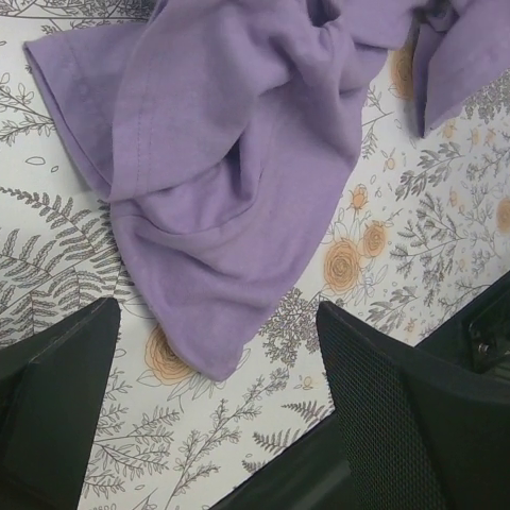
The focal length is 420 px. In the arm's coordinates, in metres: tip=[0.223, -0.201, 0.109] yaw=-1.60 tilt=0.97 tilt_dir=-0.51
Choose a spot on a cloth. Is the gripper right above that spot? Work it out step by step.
Cloth: pixel (208, 117)
Where the gripper would land: (120, 282)
Gap right in the picture ≈ 0.030 m
Gap up in the picture ≈ 0.084 m
Picture right, in the arm's axes = (cos(yaw), sin(yaw)) = (cos(-1.60), sin(-1.60)) = (-0.029, -1.000)
Picture up, in the arm's axes = (-sin(yaw), cos(yaw)) = (1.000, -0.029)
Move = gap right × picture right + gap up × picture up = 0.030 × (-0.029, -1.000) + 0.084 × (1.000, -0.029) = (0.083, -0.032) m
New position = tip + move = (0.223, -0.201) + (0.083, -0.032) = (0.306, -0.233) m
Distance to move = √(0.083² + (-0.032)²) = 0.089 m
Lined up (within 0.02 m)? 0.089 ≥ 0.02, so no
